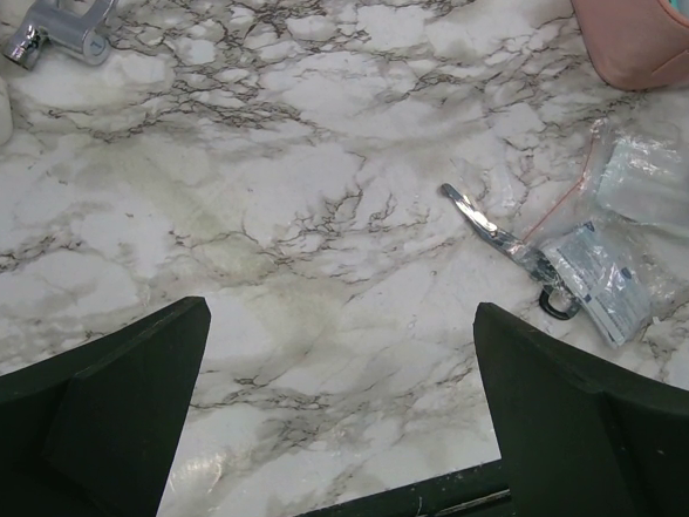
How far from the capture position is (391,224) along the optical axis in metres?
0.361

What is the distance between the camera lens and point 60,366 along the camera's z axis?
9.0cm

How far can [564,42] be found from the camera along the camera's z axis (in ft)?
1.289

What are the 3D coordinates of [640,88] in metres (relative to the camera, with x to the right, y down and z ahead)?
(0.257, -0.148, 0.388)

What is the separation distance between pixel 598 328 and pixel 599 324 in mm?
11

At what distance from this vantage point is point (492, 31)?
38.8 centimetres

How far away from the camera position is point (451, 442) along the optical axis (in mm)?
346

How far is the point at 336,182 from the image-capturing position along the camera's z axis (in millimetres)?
361

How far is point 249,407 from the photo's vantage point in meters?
0.336

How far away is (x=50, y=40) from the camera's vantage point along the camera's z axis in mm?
338

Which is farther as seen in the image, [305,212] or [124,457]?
[305,212]

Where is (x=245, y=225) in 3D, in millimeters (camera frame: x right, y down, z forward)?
(-75, -25, 351)

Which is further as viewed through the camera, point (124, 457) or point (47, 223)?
point (47, 223)

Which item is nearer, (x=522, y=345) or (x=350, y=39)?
(x=522, y=345)

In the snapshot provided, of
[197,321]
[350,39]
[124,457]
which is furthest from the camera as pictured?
[350,39]

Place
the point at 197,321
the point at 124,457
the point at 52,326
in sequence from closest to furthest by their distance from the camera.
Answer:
the point at 124,457
the point at 197,321
the point at 52,326

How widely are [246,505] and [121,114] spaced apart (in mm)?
305

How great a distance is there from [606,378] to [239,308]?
29.0cm

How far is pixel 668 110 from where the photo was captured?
394 mm

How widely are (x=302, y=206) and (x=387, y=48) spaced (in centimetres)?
15.2

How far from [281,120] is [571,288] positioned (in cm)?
26.4

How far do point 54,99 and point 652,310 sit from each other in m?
0.504

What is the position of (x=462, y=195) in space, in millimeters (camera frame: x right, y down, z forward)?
(95, -51, 368)
